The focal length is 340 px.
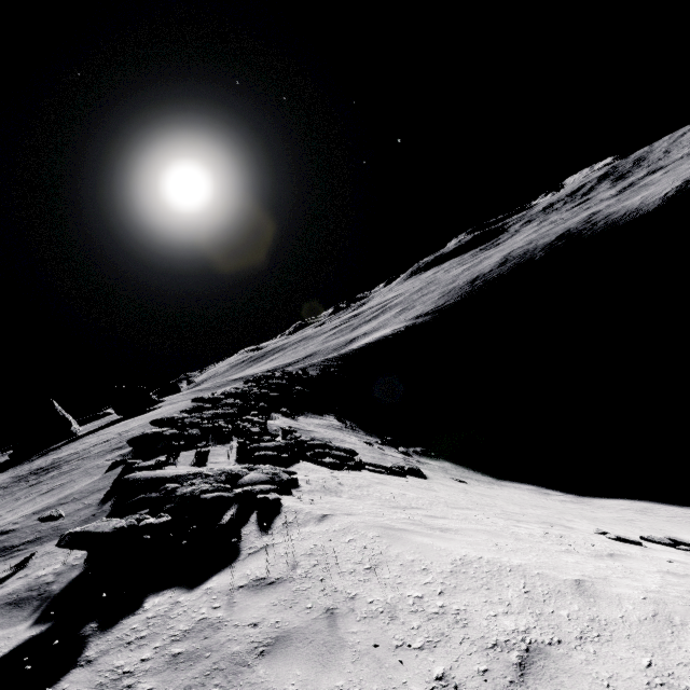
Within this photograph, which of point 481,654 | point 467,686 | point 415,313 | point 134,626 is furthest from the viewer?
point 415,313

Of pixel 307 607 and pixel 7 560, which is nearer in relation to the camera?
pixel 307 607

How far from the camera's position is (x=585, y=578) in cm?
443

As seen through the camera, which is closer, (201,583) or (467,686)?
(467,686)

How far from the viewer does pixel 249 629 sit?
13.3 feet

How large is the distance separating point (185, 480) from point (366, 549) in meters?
4.93

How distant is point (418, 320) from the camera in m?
67.0

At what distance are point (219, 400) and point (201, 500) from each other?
19.8 metres

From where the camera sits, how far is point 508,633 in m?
3.61

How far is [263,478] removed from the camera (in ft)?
29.5

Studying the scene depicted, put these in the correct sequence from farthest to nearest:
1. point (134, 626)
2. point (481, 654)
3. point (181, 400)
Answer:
point (181, 400) → point (134, 626) → point (481, 654)

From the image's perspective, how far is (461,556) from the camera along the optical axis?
16.4 ft

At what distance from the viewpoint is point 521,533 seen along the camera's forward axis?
7629mm

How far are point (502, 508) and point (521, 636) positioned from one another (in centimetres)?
1012

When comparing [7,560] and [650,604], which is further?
[7,560]

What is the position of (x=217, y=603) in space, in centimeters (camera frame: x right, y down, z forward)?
(-170, 343, 458)

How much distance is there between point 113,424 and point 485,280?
73.5 metres

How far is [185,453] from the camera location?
14.3m

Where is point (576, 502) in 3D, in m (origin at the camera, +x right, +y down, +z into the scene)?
(12.26, 8.38, 18.30)

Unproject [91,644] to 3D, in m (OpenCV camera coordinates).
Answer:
(-3.08, 3.63, 4.19)

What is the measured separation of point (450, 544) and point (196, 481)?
5800mm

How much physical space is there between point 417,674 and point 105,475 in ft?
42.2

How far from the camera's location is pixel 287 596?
14.9 feet
